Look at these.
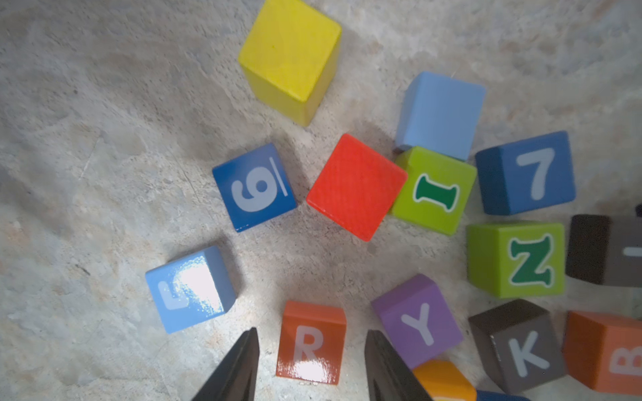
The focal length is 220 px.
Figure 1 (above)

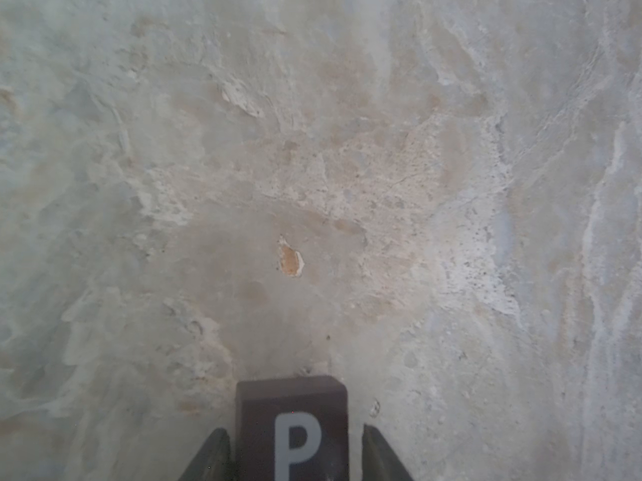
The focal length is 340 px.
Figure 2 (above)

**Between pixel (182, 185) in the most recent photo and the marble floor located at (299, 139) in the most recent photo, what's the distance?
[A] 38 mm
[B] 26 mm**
A

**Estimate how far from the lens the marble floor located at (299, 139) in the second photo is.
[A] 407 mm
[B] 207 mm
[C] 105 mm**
C

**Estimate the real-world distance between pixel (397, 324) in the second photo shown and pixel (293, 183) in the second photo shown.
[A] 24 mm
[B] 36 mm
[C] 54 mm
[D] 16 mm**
C

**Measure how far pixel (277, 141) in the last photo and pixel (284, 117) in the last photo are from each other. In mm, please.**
8 mm

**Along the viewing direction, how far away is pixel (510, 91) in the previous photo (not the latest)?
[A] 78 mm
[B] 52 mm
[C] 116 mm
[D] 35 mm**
C

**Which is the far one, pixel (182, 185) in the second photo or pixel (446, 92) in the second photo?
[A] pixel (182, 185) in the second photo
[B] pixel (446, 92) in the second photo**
B

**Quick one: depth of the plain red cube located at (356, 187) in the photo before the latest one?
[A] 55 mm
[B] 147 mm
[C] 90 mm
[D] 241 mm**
C

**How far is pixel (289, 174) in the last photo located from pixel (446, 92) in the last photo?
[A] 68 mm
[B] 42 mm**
A

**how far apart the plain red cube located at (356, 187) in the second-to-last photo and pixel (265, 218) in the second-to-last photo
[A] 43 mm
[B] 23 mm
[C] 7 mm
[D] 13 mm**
A

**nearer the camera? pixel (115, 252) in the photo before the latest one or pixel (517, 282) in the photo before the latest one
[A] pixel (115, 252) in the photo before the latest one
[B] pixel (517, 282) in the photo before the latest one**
B

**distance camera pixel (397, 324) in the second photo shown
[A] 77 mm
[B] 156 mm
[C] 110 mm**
C

